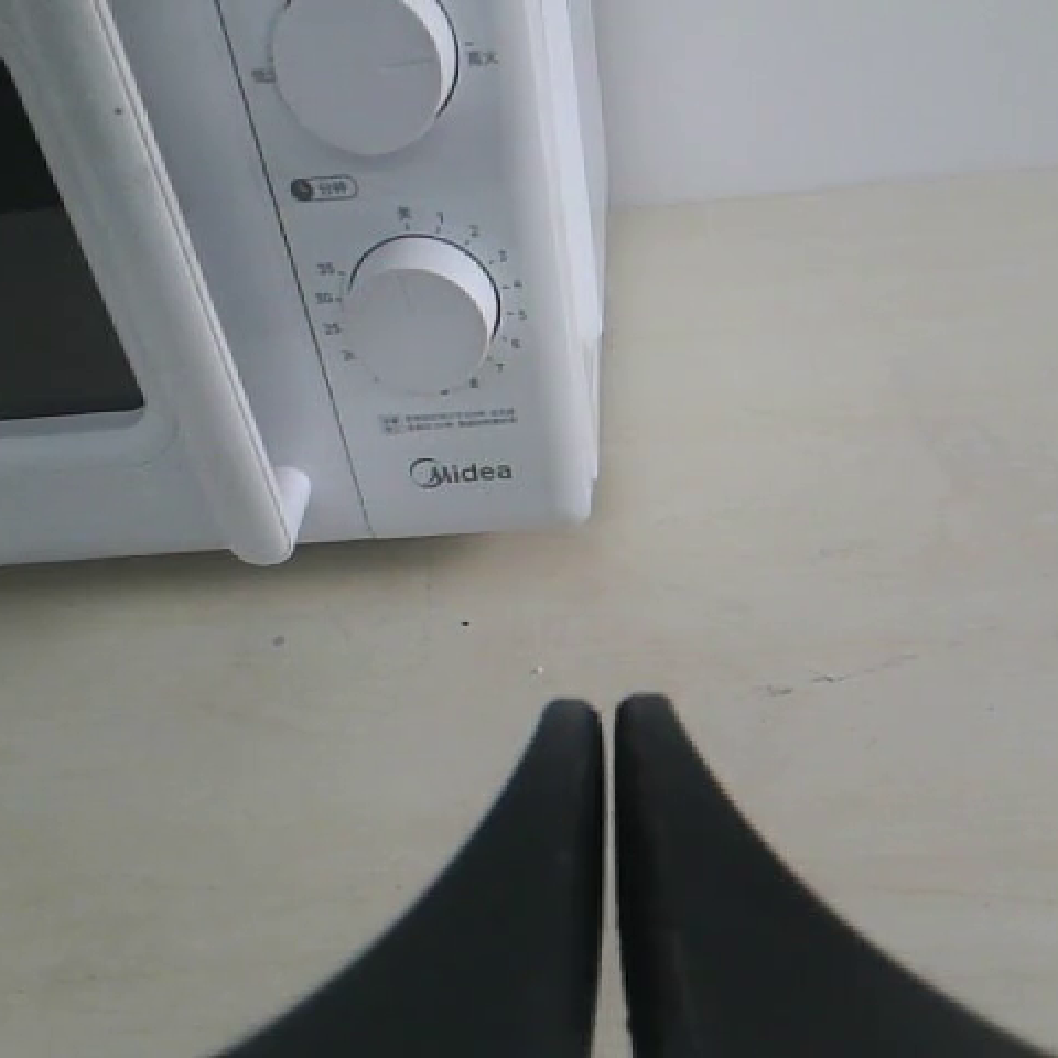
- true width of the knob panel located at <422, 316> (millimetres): 47
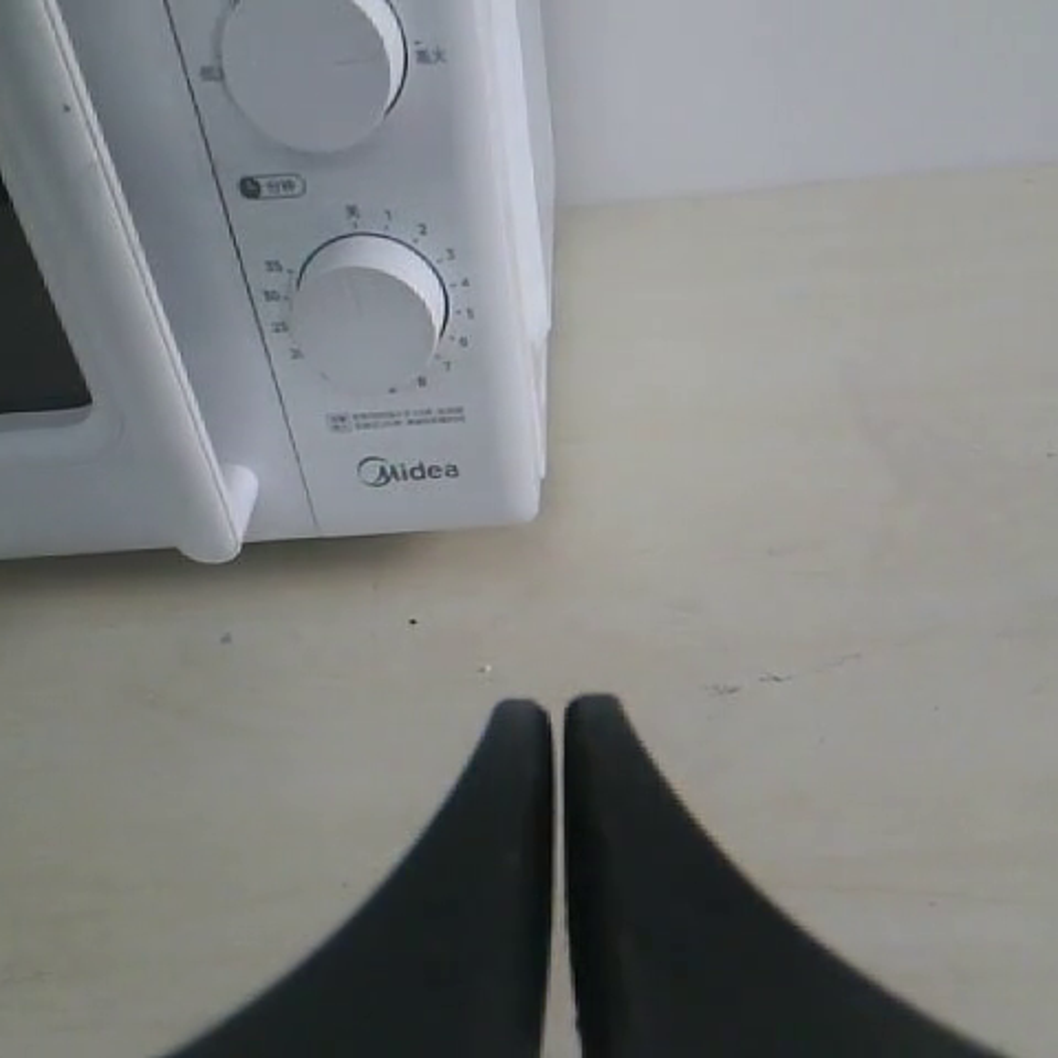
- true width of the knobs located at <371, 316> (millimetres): 49
